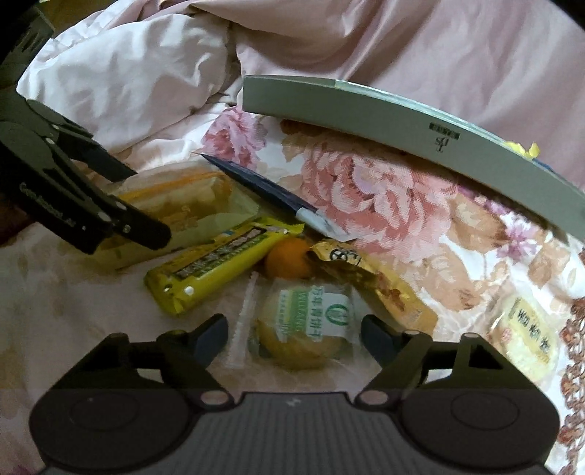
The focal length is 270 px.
larger camera distance the point at <132, 203> or the point at <415, 55> ... the point at <415, 55>
est. distance the point at <132, 203> to the point at <510, 227> ... 28cm
the point at <268, 62> camera distance ... 34cm
the point at <180, 371> or the point at <407, 198> in front ... the point at <180, 371>
straight-line distance the point at <268, 62> to the point at <407, 198> ... 31cm
d(the point at <180, 371>, the point at <468, 326>) ... 19cm
